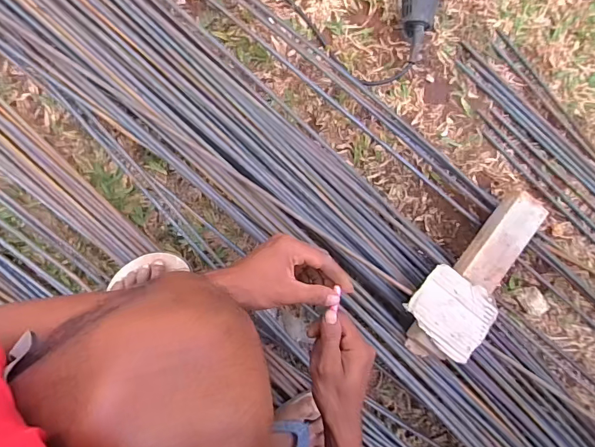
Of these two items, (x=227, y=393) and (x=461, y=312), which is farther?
(x=461, y=312)

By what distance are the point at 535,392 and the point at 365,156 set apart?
1.599ft

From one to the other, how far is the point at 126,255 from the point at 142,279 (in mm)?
60

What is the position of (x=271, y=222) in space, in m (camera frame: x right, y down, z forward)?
(-0.038, -0.001, 0.602)

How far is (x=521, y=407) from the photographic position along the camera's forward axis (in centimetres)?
68.3

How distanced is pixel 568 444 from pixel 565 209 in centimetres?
39.9

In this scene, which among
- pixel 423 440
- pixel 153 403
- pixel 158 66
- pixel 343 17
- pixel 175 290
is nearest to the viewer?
pixel 153 403

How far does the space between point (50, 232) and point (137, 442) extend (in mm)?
558

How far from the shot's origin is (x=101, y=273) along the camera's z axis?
2.164ft

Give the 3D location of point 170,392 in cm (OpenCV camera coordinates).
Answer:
(-5.6, 7.4, 18.2)

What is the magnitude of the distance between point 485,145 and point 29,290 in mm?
768

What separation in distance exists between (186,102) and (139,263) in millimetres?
243

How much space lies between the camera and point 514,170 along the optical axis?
70.4cm

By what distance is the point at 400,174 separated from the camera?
0.68 meters

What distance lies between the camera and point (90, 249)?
66.0 cm

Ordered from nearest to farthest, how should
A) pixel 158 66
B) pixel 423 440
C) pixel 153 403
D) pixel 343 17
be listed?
1. pixel 153 403
2. pixel 158 66
3. pixel 343 17
4. pixel 423 440

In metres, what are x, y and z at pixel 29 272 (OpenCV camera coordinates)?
(-0.411, 0.075, 0.631)

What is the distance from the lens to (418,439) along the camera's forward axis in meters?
0.74

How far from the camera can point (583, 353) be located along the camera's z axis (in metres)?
0.76

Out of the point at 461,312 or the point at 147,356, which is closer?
the point at 147,356

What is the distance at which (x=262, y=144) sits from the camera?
0.60 m

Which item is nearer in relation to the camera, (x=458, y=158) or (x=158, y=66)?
(x=158, y=66)

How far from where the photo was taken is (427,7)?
0.62 meters
